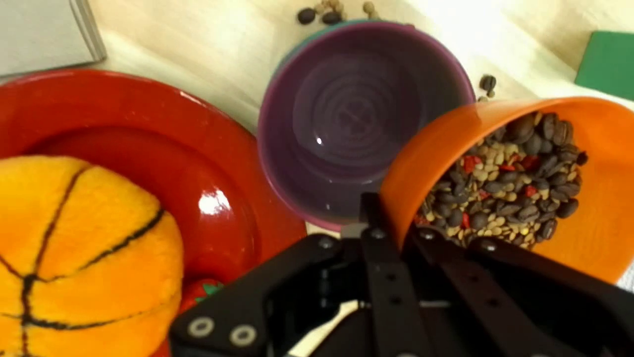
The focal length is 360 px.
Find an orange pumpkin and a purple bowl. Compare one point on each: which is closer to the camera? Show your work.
Orange pumpkin: pixel (99, 258), depth ≈ 18.5 cm
Purple bowl: pixel (357, 113), depth ≈ 24.1 cm
Comparison: 18.5 < 24.1
Closer to the camera: orange pumpkin
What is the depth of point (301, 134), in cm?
24.2
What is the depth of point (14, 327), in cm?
17.7
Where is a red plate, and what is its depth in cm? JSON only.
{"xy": [213, 173], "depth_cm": 26.0}
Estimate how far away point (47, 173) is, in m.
0.191
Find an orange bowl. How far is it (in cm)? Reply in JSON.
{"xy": [431, 153], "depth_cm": 13.6}
